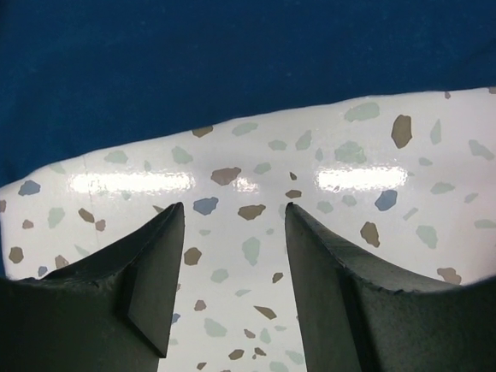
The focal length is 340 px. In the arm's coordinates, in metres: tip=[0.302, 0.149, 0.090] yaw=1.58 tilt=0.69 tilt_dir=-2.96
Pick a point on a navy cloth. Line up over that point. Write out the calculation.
Navy cloth: pixel (85, 57)
Spot straight below the gripper: (251, 175)
Offset right in the picture ≈ -0.107 m
Offset up in the picture ≈ 0.077 m
Picture right, in the arm's axes = (cos(yaw), sin(yaw)) = (cos(1.58), sin(1.58)) = (-0.009, 1.000)
Picture up, in the arm's axes = (-sin(yaw), cos(yaw)) = (-1.000, -0.009)
Move = offset right * picture right + offset up * picture up = -0.107 * (-0.009, 1.000) + 0.077 * (-1.000, -0.009) = (-0.076, -0.108) m
Goal = tip + move = (0.302, 0.149) + (-0.076, -0.108) = (0.226, 0.041) m
Distance to move = sqrt((-0.076)^2 + (-0.108)^2) = 0.132 m
Lined up before the move (within 0.02 m)? 0.132 >= 0.02, so no
